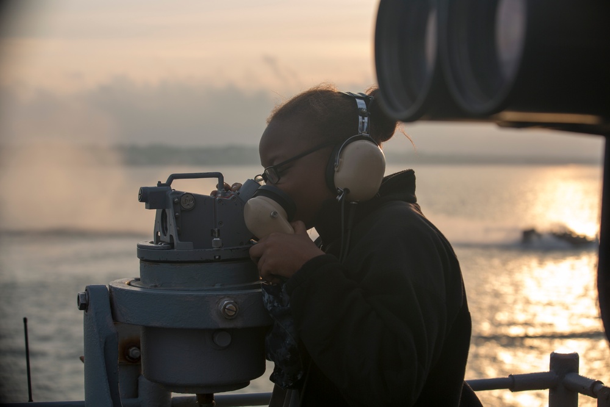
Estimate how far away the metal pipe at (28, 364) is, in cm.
281.2
